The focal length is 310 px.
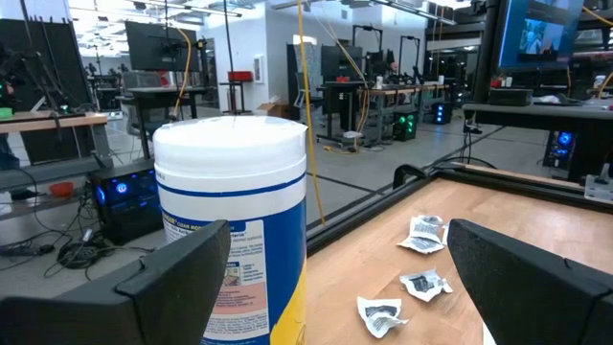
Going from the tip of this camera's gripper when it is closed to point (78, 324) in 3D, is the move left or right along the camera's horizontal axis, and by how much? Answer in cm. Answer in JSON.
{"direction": "left", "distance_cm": 4.6}

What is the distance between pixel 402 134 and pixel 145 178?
13.008 ft

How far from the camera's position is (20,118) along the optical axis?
188.9 cm

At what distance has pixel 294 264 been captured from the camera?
22.1cm

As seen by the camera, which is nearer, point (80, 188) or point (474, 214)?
point (474, 214)

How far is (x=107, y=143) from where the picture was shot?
2164mm

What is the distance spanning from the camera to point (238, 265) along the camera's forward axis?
7.76 inches

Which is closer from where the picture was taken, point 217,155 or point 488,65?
point 217,155

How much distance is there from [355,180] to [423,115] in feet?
10.884

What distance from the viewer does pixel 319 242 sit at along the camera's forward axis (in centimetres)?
45.0

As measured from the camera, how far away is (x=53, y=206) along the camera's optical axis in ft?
6.753

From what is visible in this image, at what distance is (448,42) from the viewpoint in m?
5.441

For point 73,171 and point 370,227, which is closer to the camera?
point 370,227

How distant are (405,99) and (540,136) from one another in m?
2.155

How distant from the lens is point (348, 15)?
5.407m

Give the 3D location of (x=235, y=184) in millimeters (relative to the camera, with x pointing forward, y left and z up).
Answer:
(179, 42, -5)

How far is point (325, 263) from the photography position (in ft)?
1.380

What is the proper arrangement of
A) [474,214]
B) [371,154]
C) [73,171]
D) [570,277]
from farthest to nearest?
[371,154]
[73,171]
[474,214]
[570,277]

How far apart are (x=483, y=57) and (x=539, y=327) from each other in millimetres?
1171

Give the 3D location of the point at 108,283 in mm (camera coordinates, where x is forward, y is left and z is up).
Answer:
(64, 41, -22)

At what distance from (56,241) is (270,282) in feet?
7.746

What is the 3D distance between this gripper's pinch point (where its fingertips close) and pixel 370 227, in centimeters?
42.4

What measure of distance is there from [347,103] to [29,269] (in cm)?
407.1

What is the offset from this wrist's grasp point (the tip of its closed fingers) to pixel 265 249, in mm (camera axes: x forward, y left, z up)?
(90, 38, -29)

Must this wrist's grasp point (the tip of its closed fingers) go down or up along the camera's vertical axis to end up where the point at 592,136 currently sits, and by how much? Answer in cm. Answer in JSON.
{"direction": "up", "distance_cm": 12.7}

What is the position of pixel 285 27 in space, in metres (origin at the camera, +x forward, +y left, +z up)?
(5.937, 0.441, 2.845)

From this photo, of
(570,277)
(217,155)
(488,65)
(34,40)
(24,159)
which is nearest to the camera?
(570,277)
